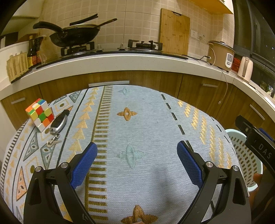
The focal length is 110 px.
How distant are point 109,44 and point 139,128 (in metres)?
0.809

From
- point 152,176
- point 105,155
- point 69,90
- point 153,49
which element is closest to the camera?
point 152,176

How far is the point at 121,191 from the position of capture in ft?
0.357

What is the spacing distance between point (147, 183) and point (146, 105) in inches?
6.94

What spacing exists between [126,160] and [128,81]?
10.72 inches

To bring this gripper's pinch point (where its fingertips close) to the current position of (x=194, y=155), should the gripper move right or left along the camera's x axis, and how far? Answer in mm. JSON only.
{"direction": "right", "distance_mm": 50}

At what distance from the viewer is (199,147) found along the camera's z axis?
0.163 m

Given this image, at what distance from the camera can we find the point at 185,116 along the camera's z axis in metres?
0.228

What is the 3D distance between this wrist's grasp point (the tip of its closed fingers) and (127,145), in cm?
4.4

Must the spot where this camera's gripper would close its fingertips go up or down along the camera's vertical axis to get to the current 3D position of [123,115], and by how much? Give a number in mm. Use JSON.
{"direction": "up", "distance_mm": 31}

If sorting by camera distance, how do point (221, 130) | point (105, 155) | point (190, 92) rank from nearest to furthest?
point (105, 155) < point (221, 130) < point (190, 92)

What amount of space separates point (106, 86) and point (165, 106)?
0.203 meters

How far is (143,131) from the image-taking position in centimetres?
19.4

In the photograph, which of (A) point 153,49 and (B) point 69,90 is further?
(A) point 153,49

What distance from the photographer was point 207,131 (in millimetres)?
195

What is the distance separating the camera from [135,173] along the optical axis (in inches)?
5.15

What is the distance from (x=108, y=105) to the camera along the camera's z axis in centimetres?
25.4

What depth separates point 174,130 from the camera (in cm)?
19.5

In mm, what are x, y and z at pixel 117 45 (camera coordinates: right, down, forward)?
(-161, -556, 725)

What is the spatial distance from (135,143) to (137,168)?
0.147 feet

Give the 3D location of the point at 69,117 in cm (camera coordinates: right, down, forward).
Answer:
(-16.1, 0.7, 21.4)

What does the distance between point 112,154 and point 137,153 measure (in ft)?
0.128

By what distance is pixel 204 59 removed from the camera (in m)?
0.809

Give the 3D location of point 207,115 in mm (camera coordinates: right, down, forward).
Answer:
(196, 3, 250)

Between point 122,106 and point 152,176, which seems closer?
point 152,176

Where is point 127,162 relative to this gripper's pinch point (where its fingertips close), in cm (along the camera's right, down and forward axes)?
(-1.5, 3.7, 1.3)

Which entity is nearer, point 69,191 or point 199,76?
point 69,191
